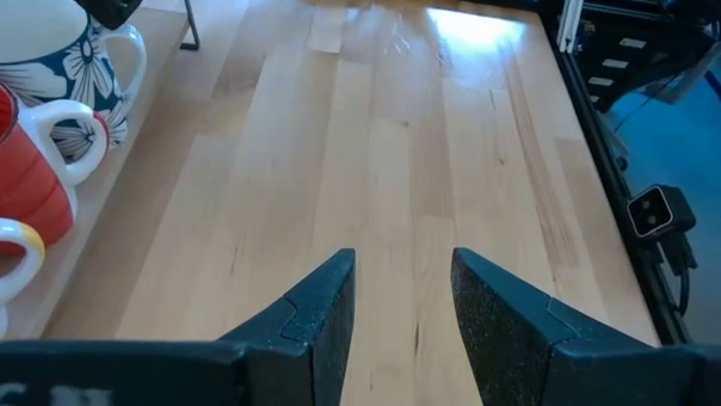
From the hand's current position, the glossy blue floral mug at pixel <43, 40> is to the left.
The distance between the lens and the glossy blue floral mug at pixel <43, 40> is 25.5 centimetres.
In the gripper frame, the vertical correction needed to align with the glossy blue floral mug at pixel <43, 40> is 6.5 centimetres up.
